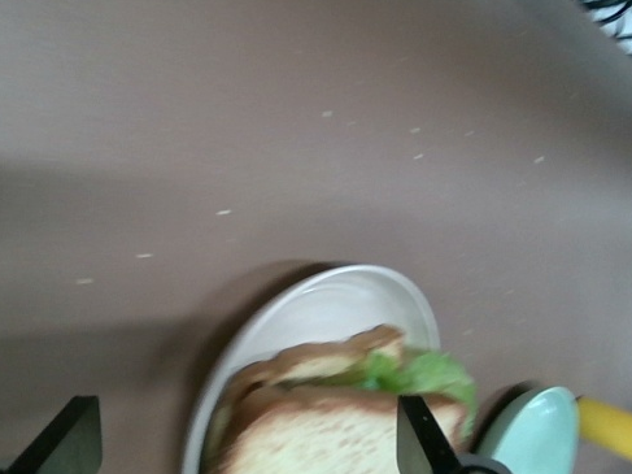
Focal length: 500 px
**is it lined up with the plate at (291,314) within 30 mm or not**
yes

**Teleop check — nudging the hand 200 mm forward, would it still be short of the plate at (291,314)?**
no

